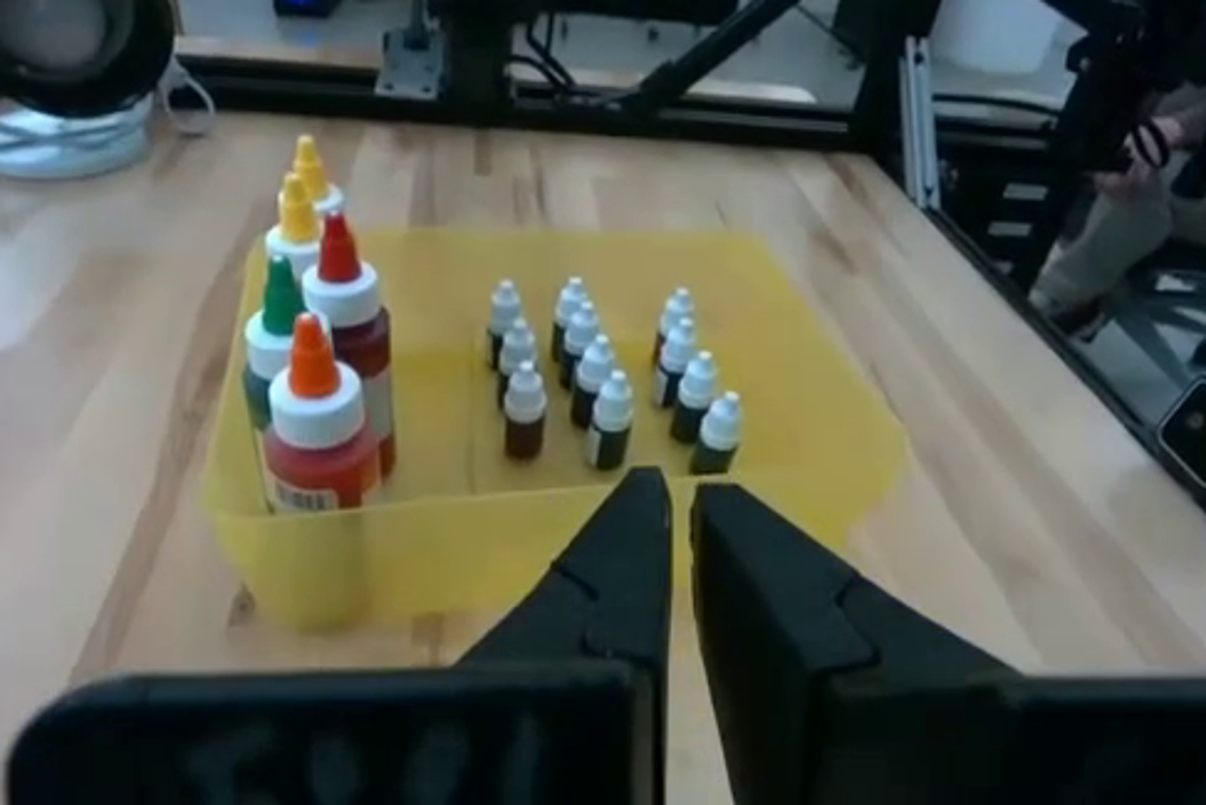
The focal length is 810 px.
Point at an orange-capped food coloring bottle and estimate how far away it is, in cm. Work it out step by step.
Position in the image: (320, 449)
Edges: (300, 316), (327, 508)
Apparent span = √((327 - 300)² + (508 - 316)²) = 194 px
True span ≈ 6.3 cm
Depth = focal length × true span / apparent span = 810 × 6.3 / 194 = 26.3 cm
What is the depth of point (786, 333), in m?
0.399
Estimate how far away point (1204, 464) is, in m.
0.398
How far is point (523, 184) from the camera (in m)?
0.585
